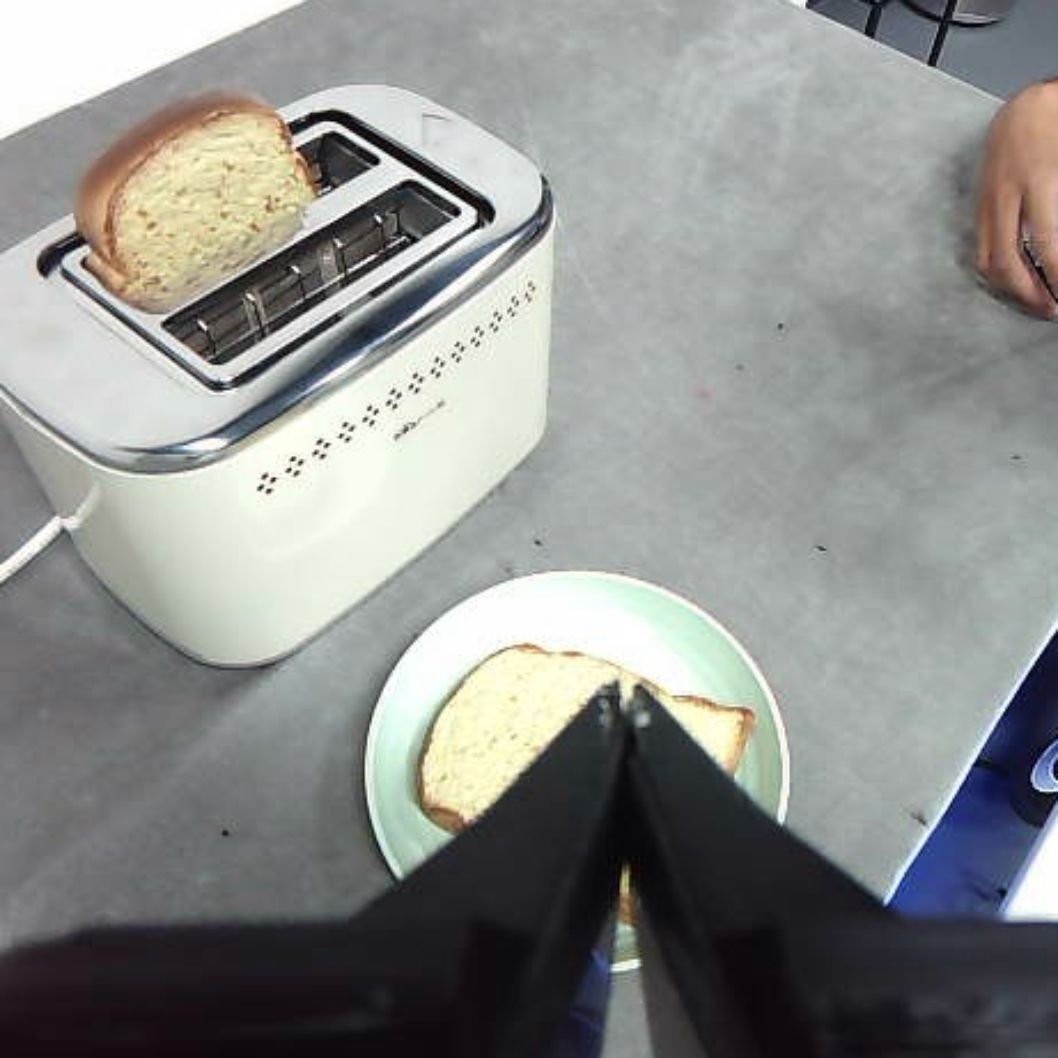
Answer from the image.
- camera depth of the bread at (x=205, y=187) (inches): 17.7
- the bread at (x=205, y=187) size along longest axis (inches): 4.0
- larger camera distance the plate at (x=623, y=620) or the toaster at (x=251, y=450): plate
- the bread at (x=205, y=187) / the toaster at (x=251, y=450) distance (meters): 0.130
